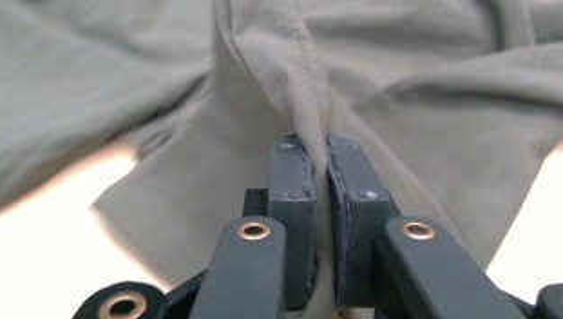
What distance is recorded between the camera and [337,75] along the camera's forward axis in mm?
240

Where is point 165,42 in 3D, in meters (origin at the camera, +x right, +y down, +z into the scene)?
(-0.080, -0.081, 0.270)

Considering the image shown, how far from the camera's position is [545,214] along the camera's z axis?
20.2cm

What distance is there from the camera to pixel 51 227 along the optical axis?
0.682ft

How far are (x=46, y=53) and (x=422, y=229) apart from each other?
0.952ft

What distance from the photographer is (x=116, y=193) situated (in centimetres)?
21.3

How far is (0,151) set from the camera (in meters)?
0.224

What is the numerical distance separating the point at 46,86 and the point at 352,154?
24.1 cm

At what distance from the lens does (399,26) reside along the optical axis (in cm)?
25.4

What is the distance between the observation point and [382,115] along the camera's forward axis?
0.225 meters

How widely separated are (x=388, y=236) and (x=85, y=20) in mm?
290

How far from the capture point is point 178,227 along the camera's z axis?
7.96 inches

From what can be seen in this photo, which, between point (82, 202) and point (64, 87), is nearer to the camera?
point (82, 202)

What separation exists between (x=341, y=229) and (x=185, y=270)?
0.132 metres

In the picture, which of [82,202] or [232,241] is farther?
[82,202]

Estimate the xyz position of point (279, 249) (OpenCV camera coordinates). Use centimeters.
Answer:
(0.0, 1.5, 6.6)
